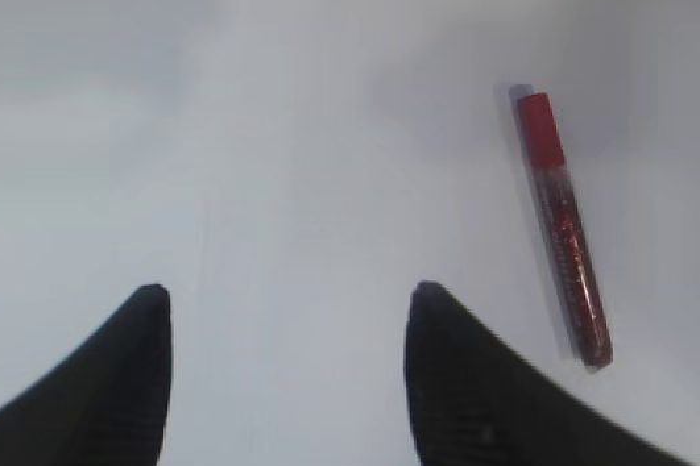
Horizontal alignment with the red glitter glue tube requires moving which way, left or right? For the red glitter glue tube, it's right.
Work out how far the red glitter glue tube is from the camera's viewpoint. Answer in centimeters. It's 28.4 centimeters away.
